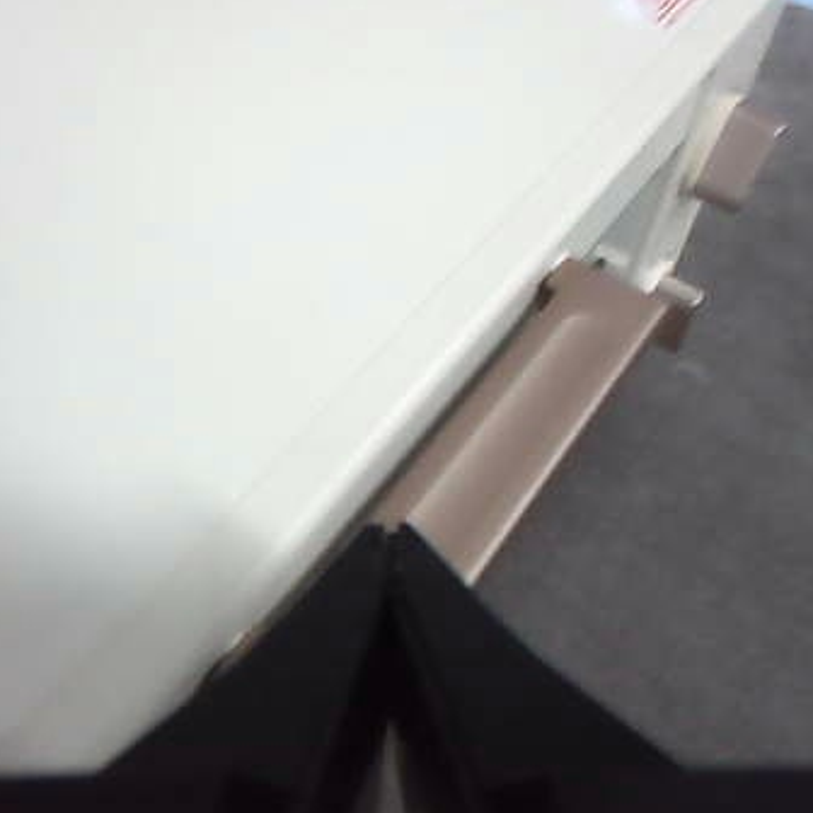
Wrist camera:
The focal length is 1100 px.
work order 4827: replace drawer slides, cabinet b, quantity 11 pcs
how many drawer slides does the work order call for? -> it calls for 11 pcs.
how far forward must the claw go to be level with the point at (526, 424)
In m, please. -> 0.098 m
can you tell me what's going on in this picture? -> a black gripper is pointing at a long brownish piece along the edge of a white surface, with a grey surface off to the right.
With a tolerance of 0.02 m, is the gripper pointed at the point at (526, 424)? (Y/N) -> N
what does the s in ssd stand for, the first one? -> solid
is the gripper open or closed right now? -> the gripper looks closed, with its fingertips together or nearly so.
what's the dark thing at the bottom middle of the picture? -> black gripper fingers
